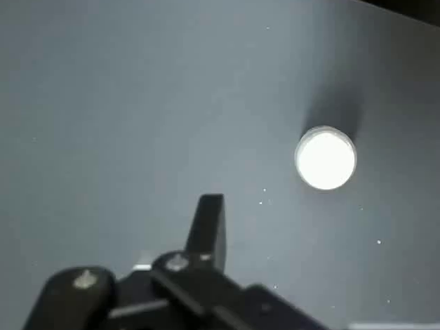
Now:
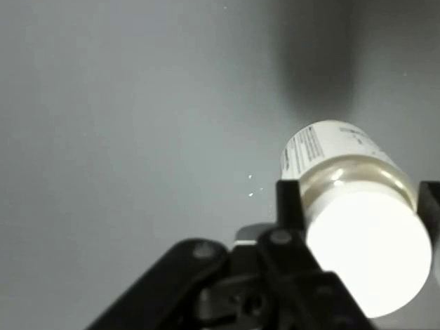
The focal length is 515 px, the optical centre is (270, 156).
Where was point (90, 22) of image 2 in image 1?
[196, 58]
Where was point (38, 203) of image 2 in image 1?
[115, 163]
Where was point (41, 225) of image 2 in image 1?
[111, 179]
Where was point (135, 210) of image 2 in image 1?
[179, 188]
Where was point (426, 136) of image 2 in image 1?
[390, 199]
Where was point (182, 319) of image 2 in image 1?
on the gripper
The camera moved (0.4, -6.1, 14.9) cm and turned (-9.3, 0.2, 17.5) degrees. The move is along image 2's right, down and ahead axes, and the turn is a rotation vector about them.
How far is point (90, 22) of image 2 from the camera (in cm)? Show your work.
In image 1: (196, 58)
Lens distortion: small
Without the rotation = (196, 58) rotated by (9.3, -0.2, -17.5) degrees = (151, -2)
Disparity in x = 151 - 90 = 61 px
Pixels from centre = 151 - 270 = -119 px
Depth = (focal length * move right - pixels from centre * move ahead) / disparity = (515 * 0.4 - (-119) * 14.9) / 61 = (206 - (-1773.1)) / 61 = 1979.1 / 61 = 32.4 cm
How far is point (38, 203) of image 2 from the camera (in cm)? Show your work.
In image 1: (115, 163)
Lens distortion: small
Without the rotation = (115, 163) rotated by (9.3, -0.2, -17.5) degrees = (109, 127)
Disparity in y = 127 - 203 = -76 px
Pixels from centre = 127 - 156 = -29 px
Depth = (focal length * move down - pixels from centre * move ahead) / disparity = (515 * (-6.1) - (-29) * 14.9) / (-76) = (-3141.5 - (-432.1)) / (-76) = -2709.4 / (-76) = 35.6 cm
